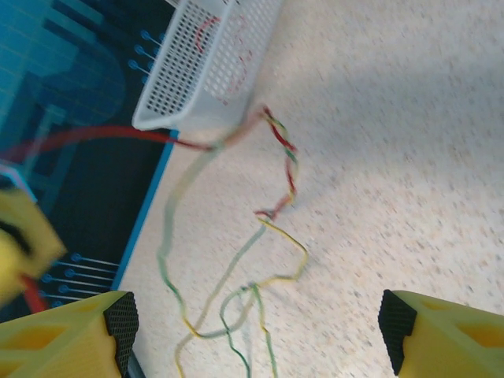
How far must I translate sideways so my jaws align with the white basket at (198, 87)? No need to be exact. 7 centimeters to the left
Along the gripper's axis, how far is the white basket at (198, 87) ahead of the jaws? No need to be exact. 36 centimeters
